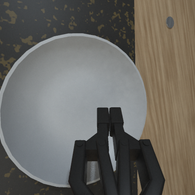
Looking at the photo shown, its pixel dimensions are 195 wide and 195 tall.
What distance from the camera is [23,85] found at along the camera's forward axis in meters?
0.138

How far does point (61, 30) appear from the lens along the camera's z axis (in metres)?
0.169

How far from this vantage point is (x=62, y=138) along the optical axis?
174mm

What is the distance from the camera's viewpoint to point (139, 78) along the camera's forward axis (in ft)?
0.601

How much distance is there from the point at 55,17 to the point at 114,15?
9.2 centimetres

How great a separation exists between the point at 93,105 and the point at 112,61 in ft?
0.228

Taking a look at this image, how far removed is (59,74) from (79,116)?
2.51 inches

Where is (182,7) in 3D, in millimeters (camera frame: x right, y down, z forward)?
(171, -182, 259)

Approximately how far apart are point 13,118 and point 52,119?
4.6 centimetres

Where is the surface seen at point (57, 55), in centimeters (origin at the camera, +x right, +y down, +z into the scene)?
(-4.8, -4.9, 15.1)

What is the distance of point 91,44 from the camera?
0.158 metres

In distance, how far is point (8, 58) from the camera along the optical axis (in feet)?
0.486

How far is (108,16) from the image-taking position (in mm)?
195

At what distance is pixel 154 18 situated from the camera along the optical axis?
23.2 centimetres

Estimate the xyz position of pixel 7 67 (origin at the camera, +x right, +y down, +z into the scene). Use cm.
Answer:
(-10.5, -3.5, 14.8)

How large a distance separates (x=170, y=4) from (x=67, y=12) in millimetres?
205

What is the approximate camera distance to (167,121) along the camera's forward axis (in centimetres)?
26.2
